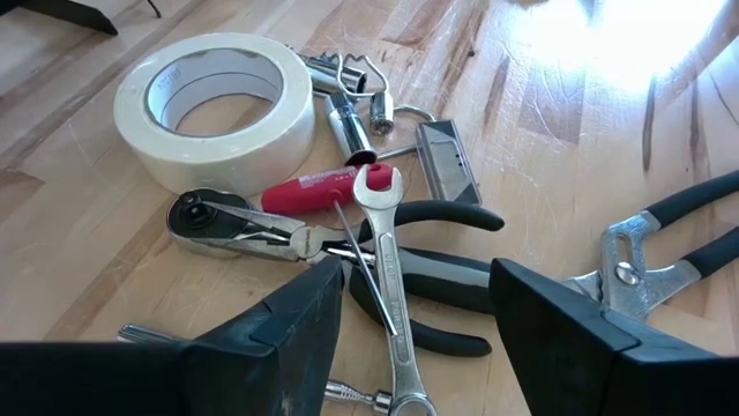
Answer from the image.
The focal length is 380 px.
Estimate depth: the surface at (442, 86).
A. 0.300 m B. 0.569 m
A. 0.300 m
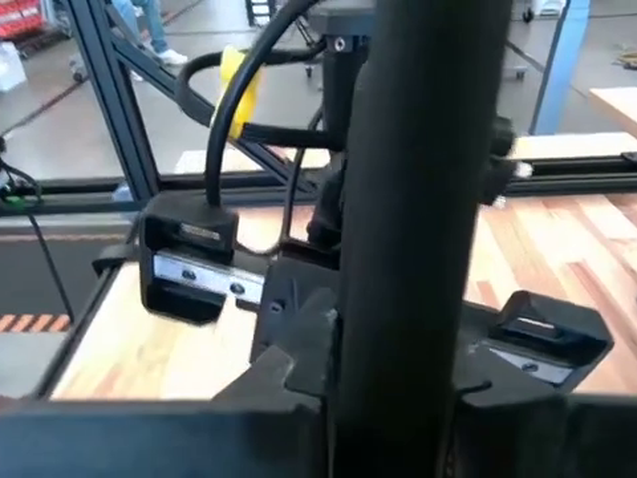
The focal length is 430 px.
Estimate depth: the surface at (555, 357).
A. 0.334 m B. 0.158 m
B. 0.158 m
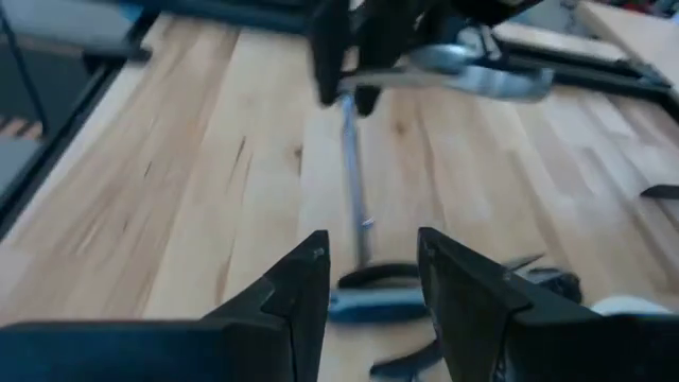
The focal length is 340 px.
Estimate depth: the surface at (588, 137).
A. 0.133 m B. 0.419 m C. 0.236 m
B. 0.419 m
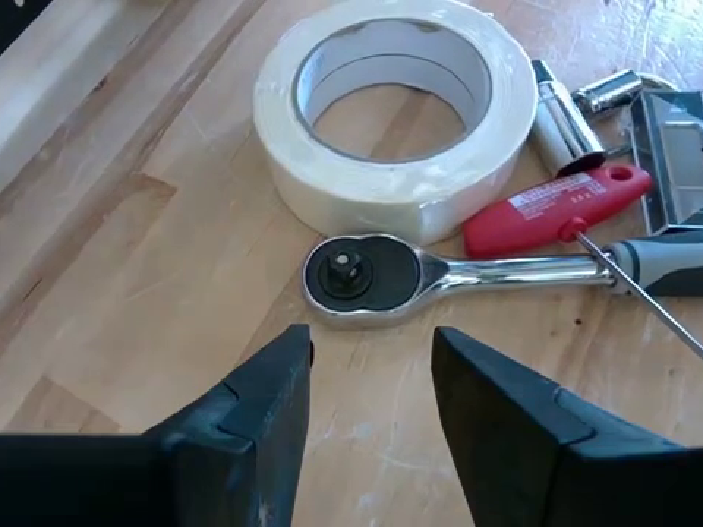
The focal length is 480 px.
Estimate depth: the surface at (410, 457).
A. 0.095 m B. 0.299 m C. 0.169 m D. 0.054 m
C. 0.169 m
